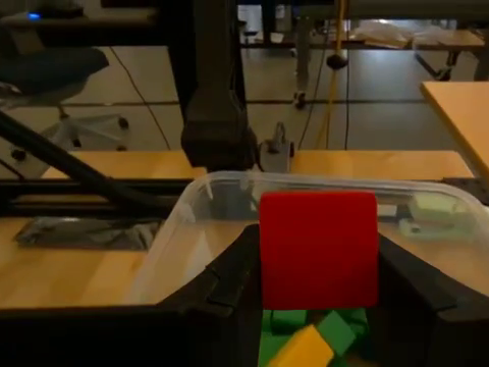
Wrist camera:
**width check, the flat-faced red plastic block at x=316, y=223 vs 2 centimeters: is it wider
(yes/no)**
Yes

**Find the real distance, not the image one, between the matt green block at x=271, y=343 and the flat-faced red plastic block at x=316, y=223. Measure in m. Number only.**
0.241

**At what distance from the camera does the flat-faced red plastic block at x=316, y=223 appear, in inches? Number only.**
3.3

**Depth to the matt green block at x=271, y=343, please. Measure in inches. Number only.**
11.3

